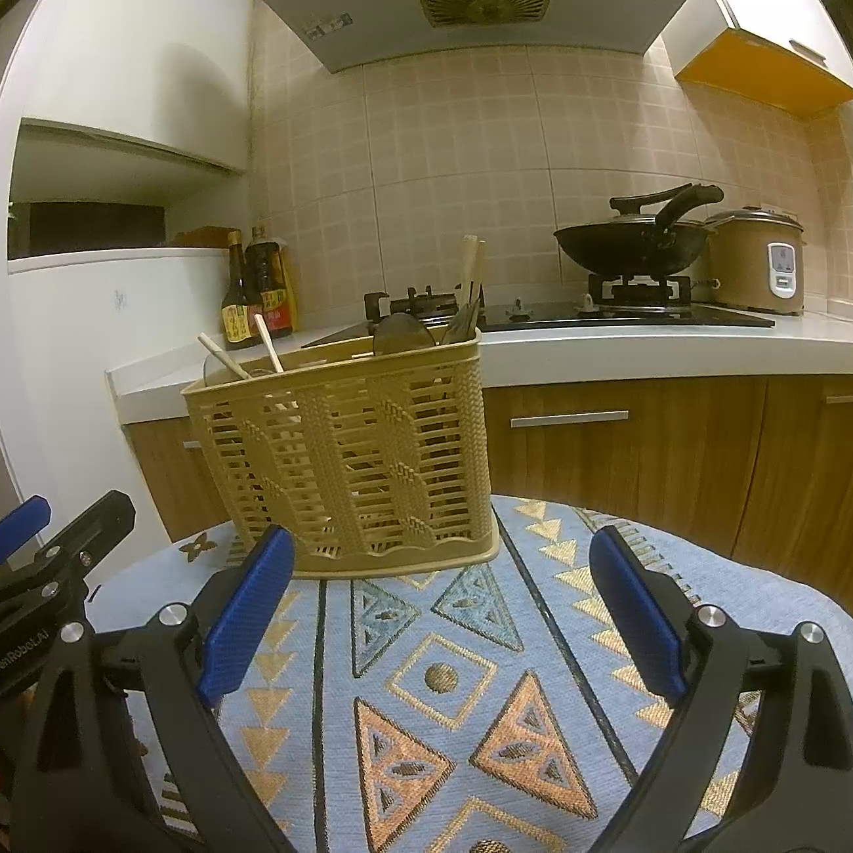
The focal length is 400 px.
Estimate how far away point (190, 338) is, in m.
0.732
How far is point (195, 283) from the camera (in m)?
0.740
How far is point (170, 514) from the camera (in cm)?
60.1
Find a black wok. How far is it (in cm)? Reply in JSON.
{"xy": [634, 244], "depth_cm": 57.6}
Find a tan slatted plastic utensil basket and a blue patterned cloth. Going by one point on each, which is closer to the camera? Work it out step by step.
Tan slatted plastic utensil basket: pixel (360, 451), depth ≈ 22.7 cm
Blue patterned cloth: pixel (477, 709), depth ≈ 15.9 cm
Depths: 15.9 < 22.7
Closer: blue patterned cloth
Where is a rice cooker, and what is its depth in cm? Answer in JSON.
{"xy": [754, 252], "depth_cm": 64.1}
